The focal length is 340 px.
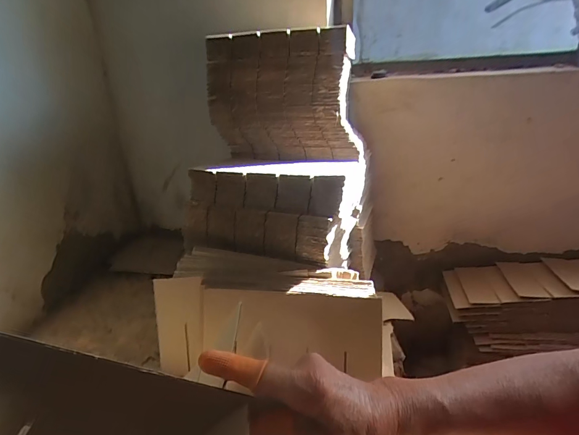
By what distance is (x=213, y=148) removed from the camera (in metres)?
0.766

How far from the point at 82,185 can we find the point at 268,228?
25.38 inches

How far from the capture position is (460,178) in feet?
2.738

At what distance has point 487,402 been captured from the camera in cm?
26.4

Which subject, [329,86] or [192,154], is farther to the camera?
[192,154]

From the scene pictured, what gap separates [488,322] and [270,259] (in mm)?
518

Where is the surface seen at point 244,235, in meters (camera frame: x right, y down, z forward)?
(-0.077, 0.030, 0.579)

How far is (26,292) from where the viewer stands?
0.751m

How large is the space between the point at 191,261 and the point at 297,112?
13.66 inches

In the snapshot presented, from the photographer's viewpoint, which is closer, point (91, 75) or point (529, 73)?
point (529, 73)

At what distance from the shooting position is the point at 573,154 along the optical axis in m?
0.759

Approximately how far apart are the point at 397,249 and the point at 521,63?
0.517m

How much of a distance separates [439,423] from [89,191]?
3.210 ft

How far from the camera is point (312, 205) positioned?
53.7cm

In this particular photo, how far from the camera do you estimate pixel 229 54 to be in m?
0.658

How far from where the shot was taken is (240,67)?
0.674 m

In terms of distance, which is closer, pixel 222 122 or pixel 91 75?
pixel 222 122

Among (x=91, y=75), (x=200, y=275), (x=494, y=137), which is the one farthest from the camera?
(x=91, y=75)

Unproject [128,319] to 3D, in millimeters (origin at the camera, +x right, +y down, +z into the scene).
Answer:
(-355, 226, 758)

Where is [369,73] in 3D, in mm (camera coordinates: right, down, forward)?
(198, -356, 848)

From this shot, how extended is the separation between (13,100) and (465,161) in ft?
3.575

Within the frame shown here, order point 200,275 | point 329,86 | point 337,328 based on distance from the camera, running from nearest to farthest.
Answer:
point 337,328, point 200,275, point 329,86

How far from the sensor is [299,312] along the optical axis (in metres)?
0.528
